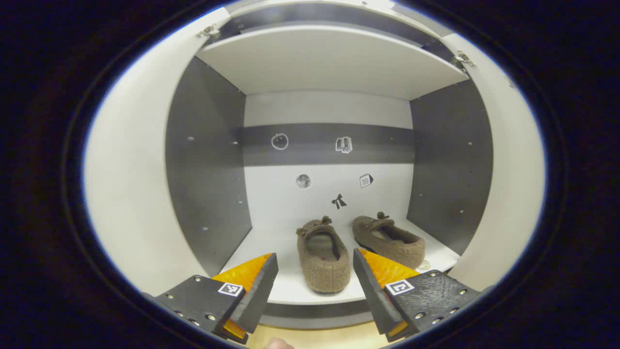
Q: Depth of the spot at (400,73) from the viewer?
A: 9 inches
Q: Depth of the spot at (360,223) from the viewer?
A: 14 inches
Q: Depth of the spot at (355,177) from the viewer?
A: 17 inches
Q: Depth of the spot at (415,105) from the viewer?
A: 14 inches
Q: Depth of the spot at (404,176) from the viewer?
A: 17 inches
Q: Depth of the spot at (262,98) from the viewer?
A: 15 inches
